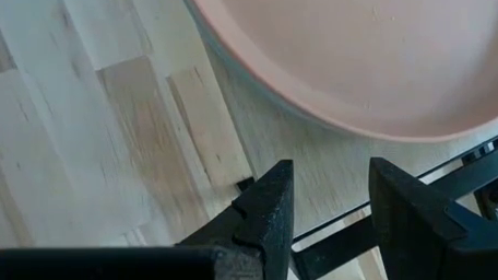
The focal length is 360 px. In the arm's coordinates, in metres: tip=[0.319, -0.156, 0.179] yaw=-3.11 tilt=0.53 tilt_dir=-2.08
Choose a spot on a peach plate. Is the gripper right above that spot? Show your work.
Peach plate: at (395, 18)
Where the gripper would land: (246, 155)
Error right in the picture ~ 0.041 m
Error up in the picture ~ 0.064 m
Picture right, in the arm's axes = (cos(yaw), sin(yaw)) = (cos(-3.11), sin(-3.11)) = (-1.000, -0.032)
Picture up, in the arm's axes = (-sin(yaw), cos(yaw)) = (0.032, -1.000)
Move = error right * picture right + error up * picture up = 0.041 * (-1.000, -0.032) + 0.064 * (0.032, -1.000) = (-0.039, -0.065) m
Goal = tip + move = (0.319, -0.156) + (-0.039, -0.065) = (0.280, -0.221) m
Length of the move = sqrt((-0.039)**2 + (-0.065)**2) = 0.076 m
Lined up (within 0.02 m)? 0.076 >= 0.02, so no
